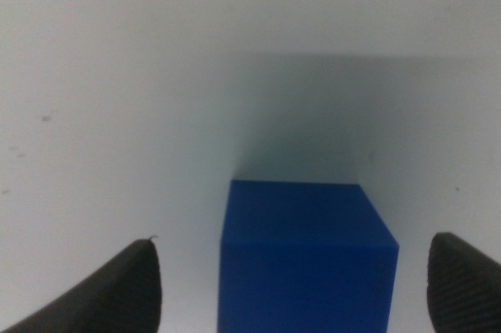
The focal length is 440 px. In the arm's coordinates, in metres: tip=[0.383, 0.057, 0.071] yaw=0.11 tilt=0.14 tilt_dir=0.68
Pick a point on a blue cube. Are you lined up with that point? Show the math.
Blue cube: at (309, 249)
Where the gripper would land: (286, 252)
Gap right in the picture ≈ 0.006 m
Gap up in the picture ≈ 0.000 m
Picture right, in the arm's axes = (cos(yaw), sin(yaw)) = (cos(0.11), sin(0.11)) = (0.994, 0.110)
Picture up, in the arm's axes = (-sin(yaw), cos(yaw)) = (-0.110, 0.994)
Move = gap right × picture right + gap up × picture up = 0.006 × (0.994, 0.110) + 0.000 × (-0.110, 0.994) = (0.006, 0.001) m
Goal = tip + move = (0.383, 0.057) + (0.006, 0.001) = (0.389, 0.058) m
Distance to move = √(0.006² + 0.001²) = 0.006 m
Lined up (within 0.02 m)? 0.006 < 0.02, so yes
